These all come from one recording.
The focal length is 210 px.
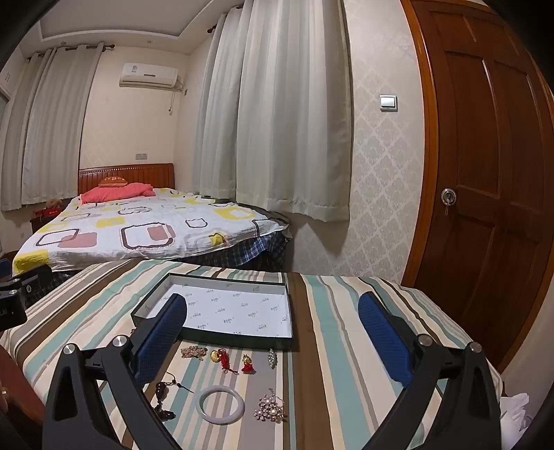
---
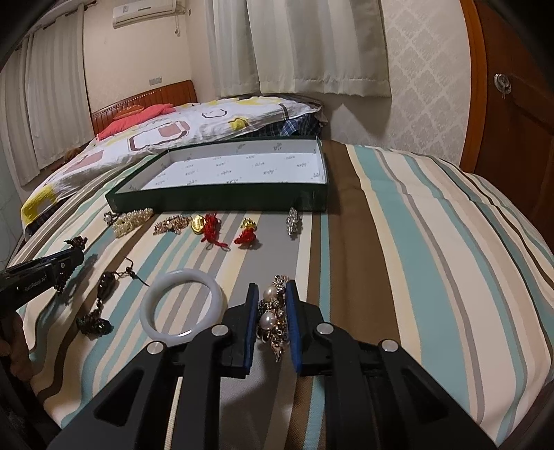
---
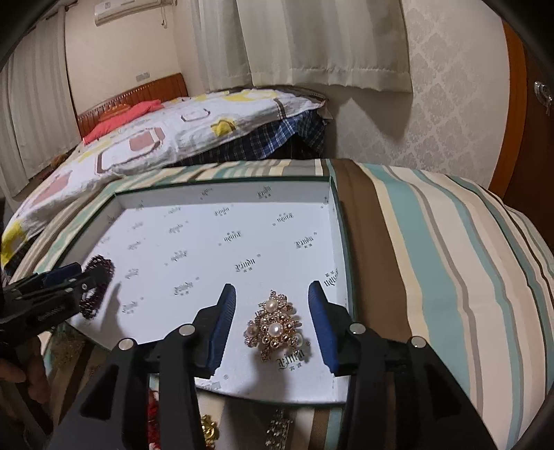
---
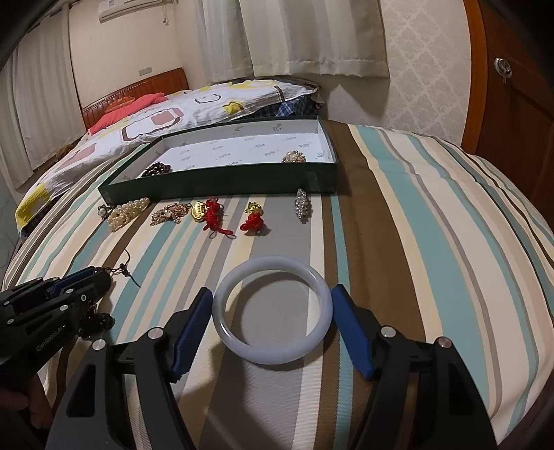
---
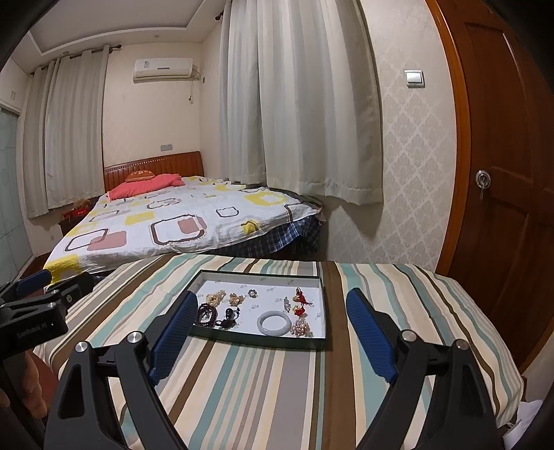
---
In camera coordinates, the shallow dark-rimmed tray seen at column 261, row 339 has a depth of 353 millimetres.
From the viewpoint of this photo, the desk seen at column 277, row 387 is 278 millimetres away.
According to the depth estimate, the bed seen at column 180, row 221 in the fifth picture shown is 952 millimetres from the camera.
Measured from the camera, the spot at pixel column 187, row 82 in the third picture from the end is 1911 millimetres away.
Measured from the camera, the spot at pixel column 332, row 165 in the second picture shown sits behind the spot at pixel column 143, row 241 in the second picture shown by 109 millimetres.
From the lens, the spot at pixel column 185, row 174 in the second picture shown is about 356 millimetres away.
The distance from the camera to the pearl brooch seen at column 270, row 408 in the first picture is 222 millimetres.
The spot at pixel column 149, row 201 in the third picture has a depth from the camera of 273 millimetres.
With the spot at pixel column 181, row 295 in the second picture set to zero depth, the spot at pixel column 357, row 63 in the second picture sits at 398 millimetres.
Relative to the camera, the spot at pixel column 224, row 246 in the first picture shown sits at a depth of 1011 millimetres.
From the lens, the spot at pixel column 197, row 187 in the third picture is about 250 millimetres away.
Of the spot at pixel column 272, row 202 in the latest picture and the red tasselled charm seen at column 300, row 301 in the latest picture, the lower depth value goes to the red tasselled charm seen at column 300, row 301 in the latest picture.
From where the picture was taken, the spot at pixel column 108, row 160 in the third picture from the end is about 509 millimetres away.
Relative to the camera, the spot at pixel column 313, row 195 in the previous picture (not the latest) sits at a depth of 210 millimetres.
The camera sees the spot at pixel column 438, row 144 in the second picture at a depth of 552 millimetres.
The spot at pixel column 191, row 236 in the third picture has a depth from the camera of 222 millimetres.
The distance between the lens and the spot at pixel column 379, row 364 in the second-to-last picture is 59 millimetres.
